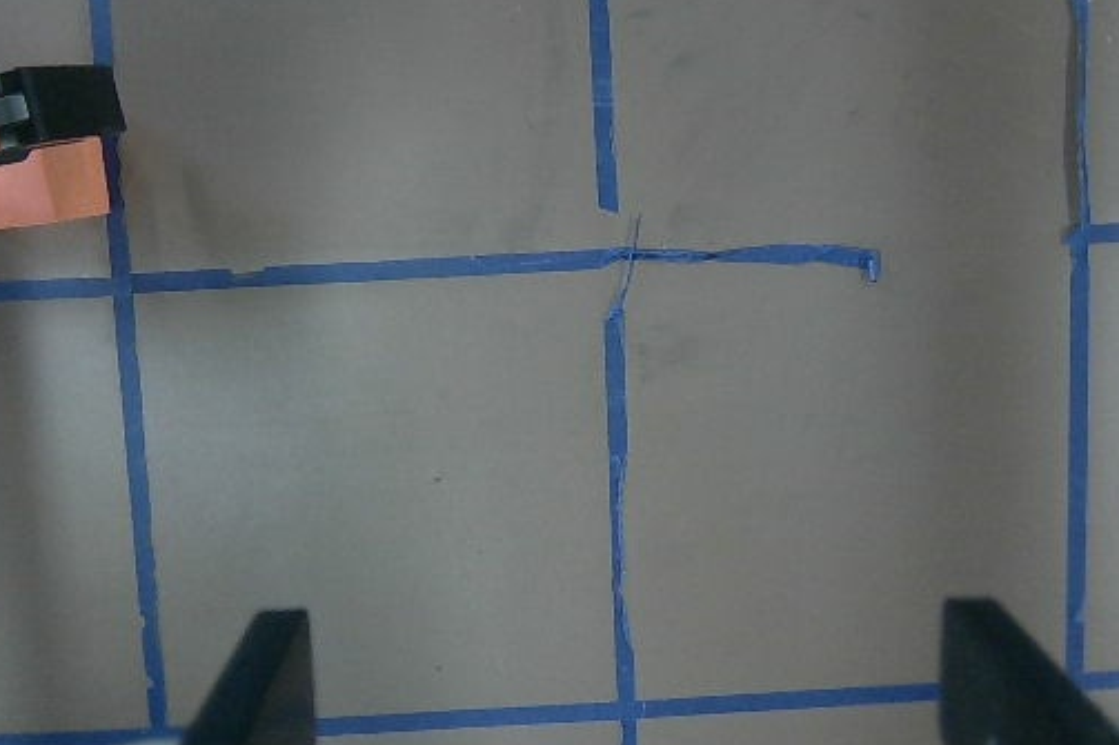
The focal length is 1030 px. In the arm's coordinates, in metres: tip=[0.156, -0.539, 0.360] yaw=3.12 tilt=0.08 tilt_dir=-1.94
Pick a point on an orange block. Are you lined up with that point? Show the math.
Orange block: pixel (56, 185)
Spot straight below the gripper: (555, 351)
Error right in the image ≈ -0.218 m
Error up in the image ≈ 0.085 m
Image right, in the arm's axes = (cos(yaw), sin(yaw)) = (cos(3.12), sin(3.12)) = (-1.000, 0.022)
Image up, in the arm's axes = (-sin(yaw), cos(yaw)) = (-0.022, -1.000)
Move = error right × image right + error up × image up = -0.218 × (-1.000, 0.022) + 0.085 × (-0.022, -1.000) = (0.216, -0.090) m
Goal = tip + move = (0.156, -0.539) + (0.216, -0.090) = (0.372, -0.629) m
Length of the move = √(0.216² + (-0.090)²) = 0.234 m
Lined up (within 0.02 m)? 0.234 ≥ 0.02, so no
